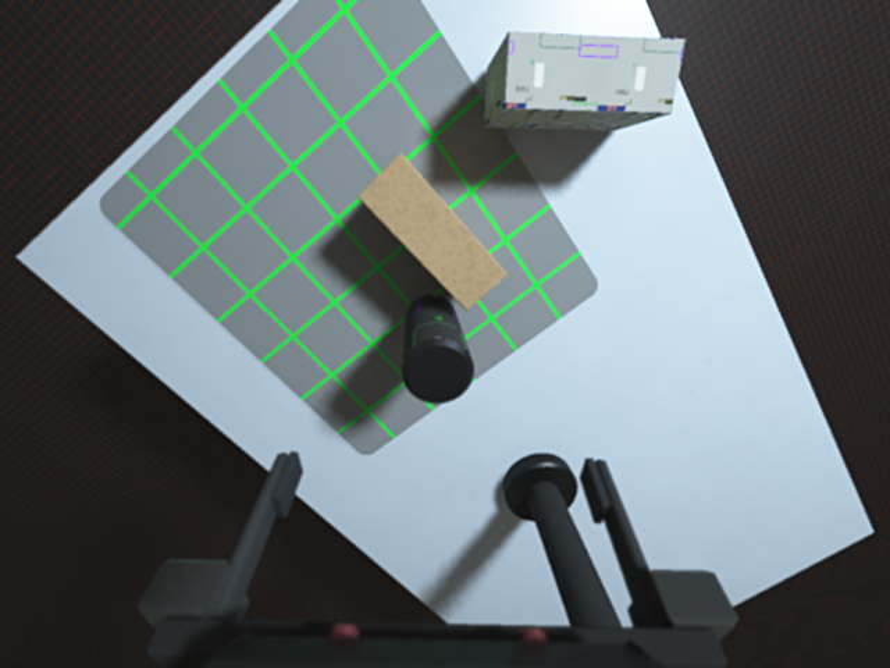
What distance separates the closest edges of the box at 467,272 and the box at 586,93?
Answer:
approximately 72 mm
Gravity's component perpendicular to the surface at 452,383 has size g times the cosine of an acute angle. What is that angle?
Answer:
approximately 0°
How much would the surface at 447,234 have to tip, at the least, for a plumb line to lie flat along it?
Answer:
approximately 90°
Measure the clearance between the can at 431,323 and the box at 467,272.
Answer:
approximately 14 mm
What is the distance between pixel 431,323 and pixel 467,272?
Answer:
approximately 51 mm
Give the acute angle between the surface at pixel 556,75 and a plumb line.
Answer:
approximately 90°
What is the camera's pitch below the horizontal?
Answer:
approximately 70°
